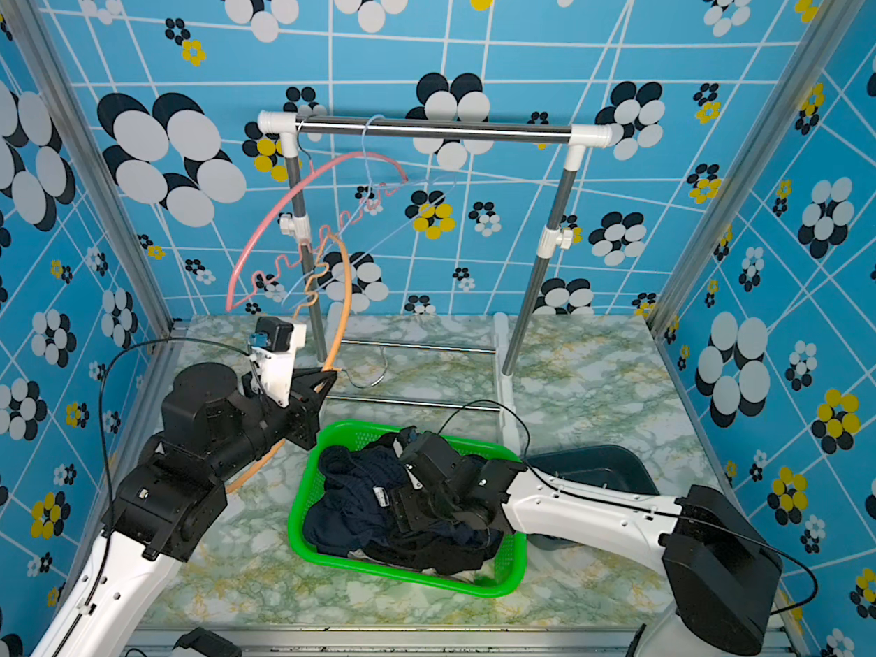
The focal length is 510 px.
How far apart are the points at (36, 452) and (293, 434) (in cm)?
51.5
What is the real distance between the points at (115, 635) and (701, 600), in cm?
49.4
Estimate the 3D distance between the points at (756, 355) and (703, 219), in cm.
29.7
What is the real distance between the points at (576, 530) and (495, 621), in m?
0.362
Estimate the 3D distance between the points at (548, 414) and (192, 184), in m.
0.848
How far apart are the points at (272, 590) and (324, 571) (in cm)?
8.9
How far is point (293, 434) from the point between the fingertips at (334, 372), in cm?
10.3
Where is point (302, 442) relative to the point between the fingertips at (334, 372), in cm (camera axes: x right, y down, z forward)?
-2.9, 7.7, -7.1
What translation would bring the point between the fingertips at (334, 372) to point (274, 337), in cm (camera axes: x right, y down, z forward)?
-4.9, -3.6, -12.6
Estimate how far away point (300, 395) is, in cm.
55.3
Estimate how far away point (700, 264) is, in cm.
108.9
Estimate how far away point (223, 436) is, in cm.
48.0
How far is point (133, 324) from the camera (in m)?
1.145
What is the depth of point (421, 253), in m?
1.125
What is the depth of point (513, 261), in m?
1.132
